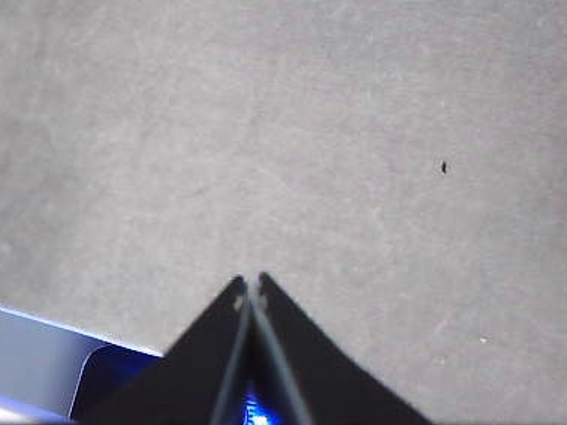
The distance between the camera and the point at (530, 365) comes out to 13.1 inches.
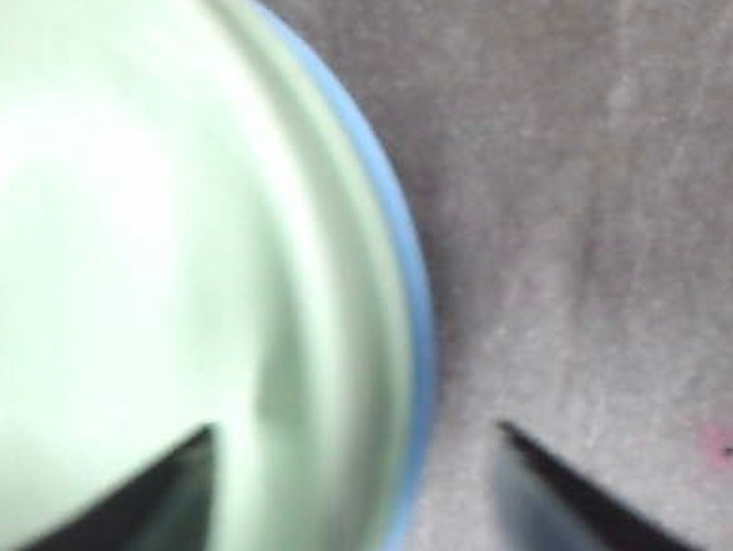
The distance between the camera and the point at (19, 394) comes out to 7.2 inches.
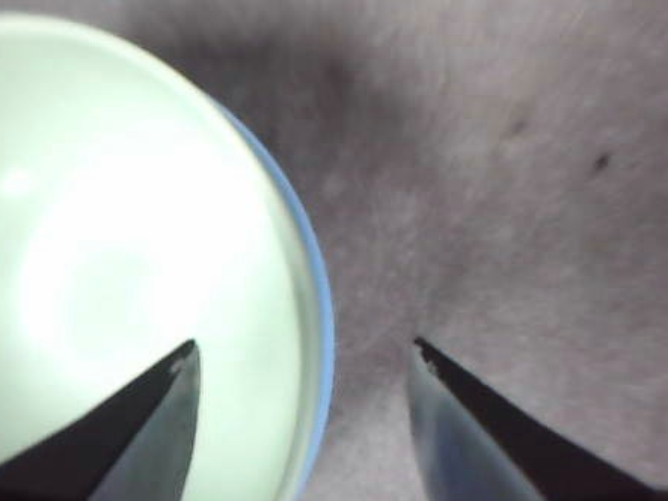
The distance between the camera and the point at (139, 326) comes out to 8.0 inches.
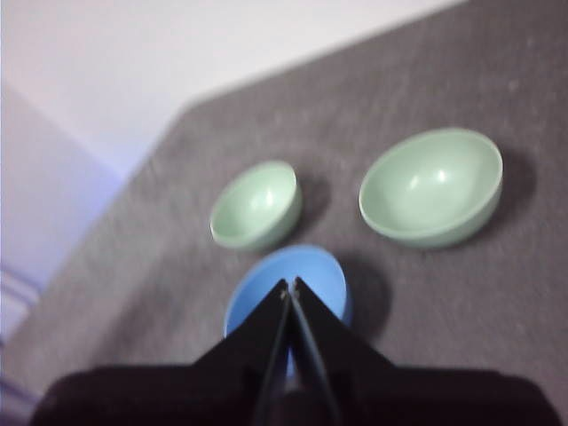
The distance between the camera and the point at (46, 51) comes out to 42.3 inches.
